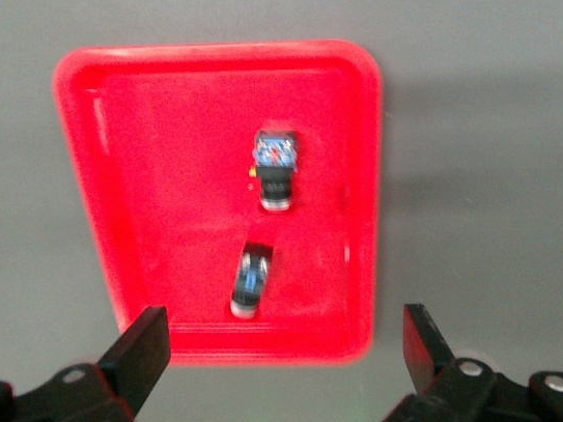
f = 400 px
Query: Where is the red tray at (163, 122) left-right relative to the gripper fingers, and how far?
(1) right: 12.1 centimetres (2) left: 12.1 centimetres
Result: 2
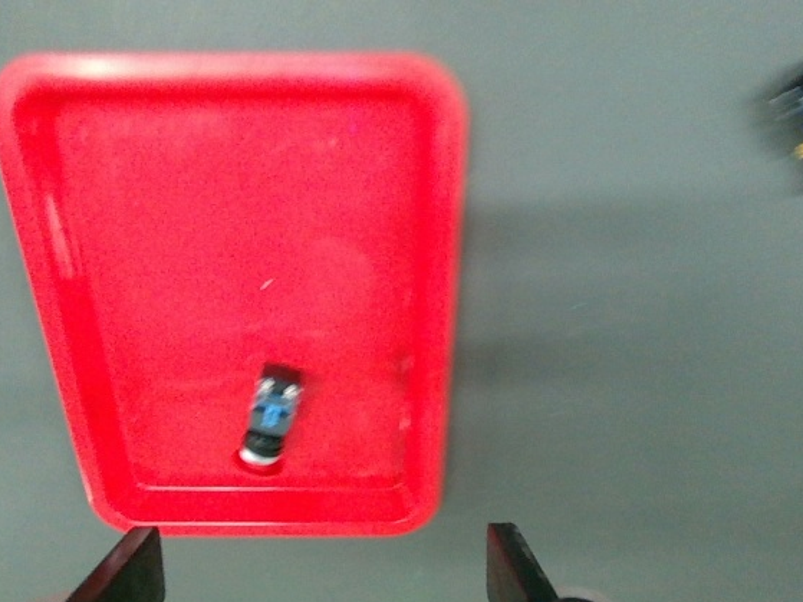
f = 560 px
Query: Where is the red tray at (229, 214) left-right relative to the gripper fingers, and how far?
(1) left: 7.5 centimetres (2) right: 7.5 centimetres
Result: 1
